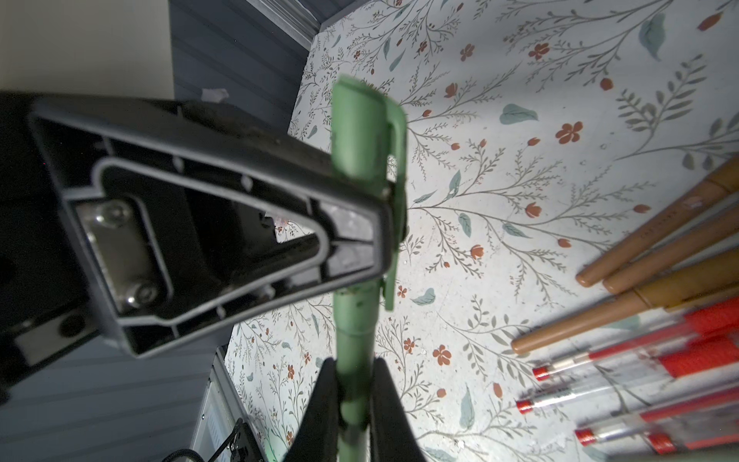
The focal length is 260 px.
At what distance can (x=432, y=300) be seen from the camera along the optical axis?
0.826ft

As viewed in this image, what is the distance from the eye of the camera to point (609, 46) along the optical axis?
19.0 centimetres

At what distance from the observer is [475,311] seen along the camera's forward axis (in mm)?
222

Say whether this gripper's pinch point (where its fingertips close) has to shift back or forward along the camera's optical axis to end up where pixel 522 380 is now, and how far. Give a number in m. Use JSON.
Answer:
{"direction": "forward", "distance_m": 0.094}

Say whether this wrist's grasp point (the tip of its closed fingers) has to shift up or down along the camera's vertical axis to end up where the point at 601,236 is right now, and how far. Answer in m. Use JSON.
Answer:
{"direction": "up", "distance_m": 0.045}

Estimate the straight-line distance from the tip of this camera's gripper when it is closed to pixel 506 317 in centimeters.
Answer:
16.1

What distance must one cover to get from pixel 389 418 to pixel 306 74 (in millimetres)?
620

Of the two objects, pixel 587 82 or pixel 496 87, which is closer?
pixel 587 82

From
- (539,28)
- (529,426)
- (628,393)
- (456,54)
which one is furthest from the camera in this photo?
(456,54)

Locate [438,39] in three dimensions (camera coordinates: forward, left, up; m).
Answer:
(0.309, -0.096, 0.209)

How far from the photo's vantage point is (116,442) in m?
0.51

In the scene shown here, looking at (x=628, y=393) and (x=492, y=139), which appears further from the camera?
(x=492, y=139)

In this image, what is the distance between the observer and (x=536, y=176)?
0.684 ft

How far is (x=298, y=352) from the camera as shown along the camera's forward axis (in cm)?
38.5

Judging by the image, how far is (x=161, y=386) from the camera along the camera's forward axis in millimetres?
539

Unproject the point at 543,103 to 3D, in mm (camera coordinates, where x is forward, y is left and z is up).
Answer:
(215, -155, 96)

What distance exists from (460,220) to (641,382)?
14.8 centimetres

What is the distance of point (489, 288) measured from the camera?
8.57 inches

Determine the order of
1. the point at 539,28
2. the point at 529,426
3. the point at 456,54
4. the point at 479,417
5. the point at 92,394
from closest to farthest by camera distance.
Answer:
the point at 529,426, the point at 479,417, the point at 539,28, the point at 456,54, the point at 92,394

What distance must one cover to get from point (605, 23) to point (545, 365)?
24.1 cm

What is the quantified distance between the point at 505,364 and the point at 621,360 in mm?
67

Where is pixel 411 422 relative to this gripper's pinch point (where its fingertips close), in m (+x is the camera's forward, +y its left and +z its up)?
(0.148, -0.050, -0.121)

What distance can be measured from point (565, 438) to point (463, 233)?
5.85 inches

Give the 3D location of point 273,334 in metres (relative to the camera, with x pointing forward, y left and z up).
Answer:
(0.444, 0.146, -0.173)

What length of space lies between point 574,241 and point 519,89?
133 mm

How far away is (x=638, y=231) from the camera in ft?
0.52

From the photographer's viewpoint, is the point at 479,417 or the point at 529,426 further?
the point at 479,417
